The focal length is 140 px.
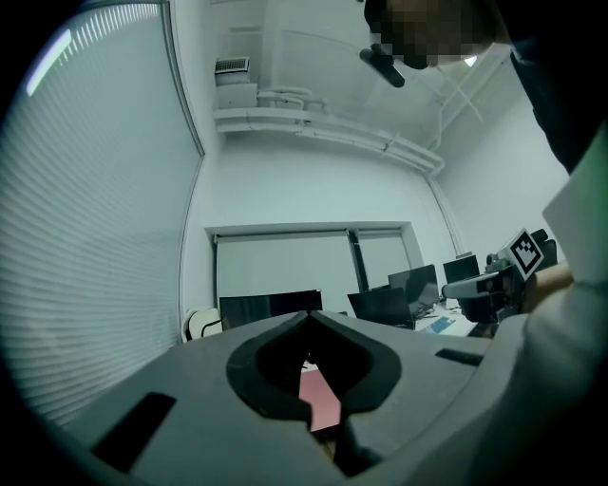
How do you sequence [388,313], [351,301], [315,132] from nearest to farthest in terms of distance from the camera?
[388,313]
[351,301]
[315,132]

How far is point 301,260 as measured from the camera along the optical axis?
1.284 metres

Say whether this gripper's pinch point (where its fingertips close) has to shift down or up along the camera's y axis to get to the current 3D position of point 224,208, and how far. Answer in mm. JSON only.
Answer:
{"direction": "up", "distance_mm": 355}

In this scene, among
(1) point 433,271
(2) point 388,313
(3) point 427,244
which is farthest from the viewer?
(3) point 427,244

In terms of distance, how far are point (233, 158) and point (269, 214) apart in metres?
0.854

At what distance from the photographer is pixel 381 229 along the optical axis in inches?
64.08

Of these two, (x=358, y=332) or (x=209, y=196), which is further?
(x=209, y=196)

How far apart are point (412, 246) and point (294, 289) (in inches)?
59.58

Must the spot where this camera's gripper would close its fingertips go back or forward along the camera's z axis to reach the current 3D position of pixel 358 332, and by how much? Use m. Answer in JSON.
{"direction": "back", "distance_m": 0.043}

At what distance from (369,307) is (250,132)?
7.526 ft

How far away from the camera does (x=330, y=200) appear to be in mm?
1387

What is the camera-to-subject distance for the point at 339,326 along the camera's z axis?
0.254 feet

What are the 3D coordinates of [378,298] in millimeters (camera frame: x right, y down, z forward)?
(422, 316, 730)

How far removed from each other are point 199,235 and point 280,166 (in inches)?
41.28

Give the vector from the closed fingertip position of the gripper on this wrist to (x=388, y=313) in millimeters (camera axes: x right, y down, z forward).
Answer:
(471, 352, 592)

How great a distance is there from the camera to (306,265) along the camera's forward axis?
1.279 m

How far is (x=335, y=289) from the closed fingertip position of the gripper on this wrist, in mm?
1241

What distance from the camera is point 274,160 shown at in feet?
4.727

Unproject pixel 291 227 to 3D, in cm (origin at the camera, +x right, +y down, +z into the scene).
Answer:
(-11.4, -13.9, 128.6)

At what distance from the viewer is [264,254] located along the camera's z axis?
1236mm

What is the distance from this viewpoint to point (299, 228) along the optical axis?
132.8cm

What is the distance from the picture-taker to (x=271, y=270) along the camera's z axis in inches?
47.54

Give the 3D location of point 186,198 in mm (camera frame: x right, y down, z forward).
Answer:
(-811, -304, 813)

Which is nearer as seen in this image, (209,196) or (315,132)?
(209,196)

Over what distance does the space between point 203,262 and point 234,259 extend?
0.253 m

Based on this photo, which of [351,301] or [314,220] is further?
[314,220]

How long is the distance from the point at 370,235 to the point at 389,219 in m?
0.277
